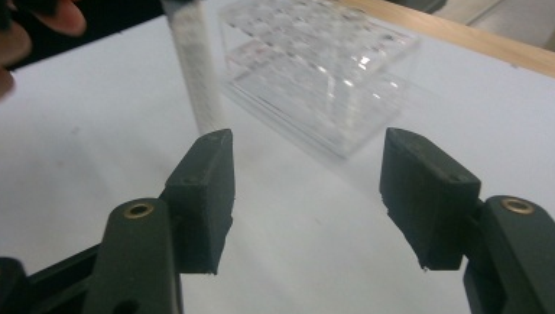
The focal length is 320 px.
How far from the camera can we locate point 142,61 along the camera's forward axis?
1.197 ft

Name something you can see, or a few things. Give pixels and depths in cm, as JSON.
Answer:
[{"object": "tube", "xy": [192, 70], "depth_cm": 15.7}]

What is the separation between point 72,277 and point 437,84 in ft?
1.087

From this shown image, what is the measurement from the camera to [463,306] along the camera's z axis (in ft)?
0.571

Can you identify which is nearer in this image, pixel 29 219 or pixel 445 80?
pixel 29 219

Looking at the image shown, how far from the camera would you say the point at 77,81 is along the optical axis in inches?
13.49

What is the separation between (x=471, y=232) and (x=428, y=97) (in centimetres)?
25.5

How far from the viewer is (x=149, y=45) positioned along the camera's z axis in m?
0.388

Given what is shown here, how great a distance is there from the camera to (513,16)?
182.5 centimetres

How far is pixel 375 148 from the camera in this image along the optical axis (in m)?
0.258

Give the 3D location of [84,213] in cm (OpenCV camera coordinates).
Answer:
(-13.9, 4.1, 22.9)

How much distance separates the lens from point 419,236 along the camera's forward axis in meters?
0.083

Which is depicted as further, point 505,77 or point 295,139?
point 505,77

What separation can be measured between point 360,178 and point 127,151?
7.62 inches

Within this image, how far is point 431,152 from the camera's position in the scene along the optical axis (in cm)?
8.6

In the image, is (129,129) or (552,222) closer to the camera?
(552,222)

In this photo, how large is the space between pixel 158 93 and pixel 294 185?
18.1 cm

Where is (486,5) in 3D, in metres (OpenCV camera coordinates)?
(1.330, -0.966, 1.944)
